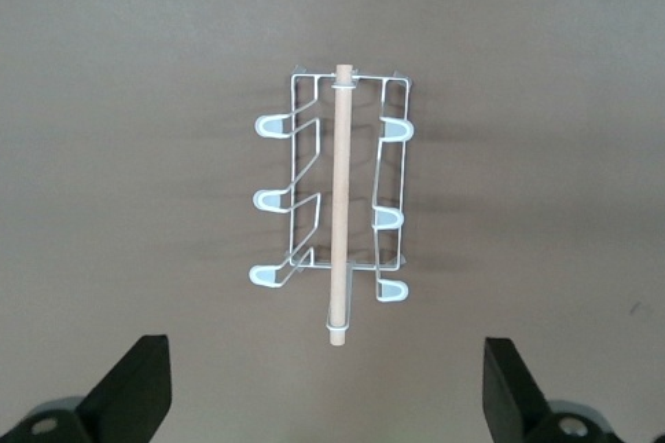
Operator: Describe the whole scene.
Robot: A white wire rack with looped arms on both sides lies on a plain grayish-brown surface, with a light wooden rod running down its middle. Two black gripper fingers reach in from the bottom corners of the view.
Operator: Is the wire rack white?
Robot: Yes, the wire rack is white.
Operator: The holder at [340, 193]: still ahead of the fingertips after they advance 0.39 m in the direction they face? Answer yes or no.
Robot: no
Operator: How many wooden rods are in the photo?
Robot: Just one.
